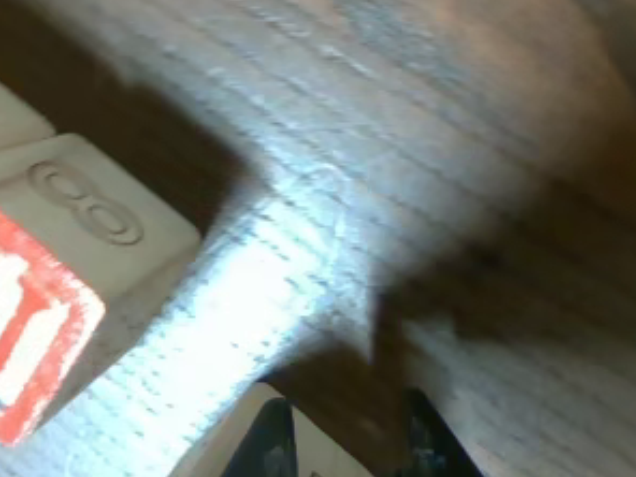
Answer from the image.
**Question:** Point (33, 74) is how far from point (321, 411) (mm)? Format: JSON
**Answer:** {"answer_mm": 75}

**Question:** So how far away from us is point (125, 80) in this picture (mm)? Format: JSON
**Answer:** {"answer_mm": 112}

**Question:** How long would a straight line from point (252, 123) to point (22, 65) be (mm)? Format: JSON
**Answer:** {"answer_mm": 42}

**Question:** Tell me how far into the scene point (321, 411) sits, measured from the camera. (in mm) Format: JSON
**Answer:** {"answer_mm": 120}

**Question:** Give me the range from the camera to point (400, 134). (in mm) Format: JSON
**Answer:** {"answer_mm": 103}

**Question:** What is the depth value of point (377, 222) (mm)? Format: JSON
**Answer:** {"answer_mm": 108}

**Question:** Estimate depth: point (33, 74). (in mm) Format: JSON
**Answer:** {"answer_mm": 116}

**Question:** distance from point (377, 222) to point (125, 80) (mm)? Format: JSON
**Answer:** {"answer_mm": 47}

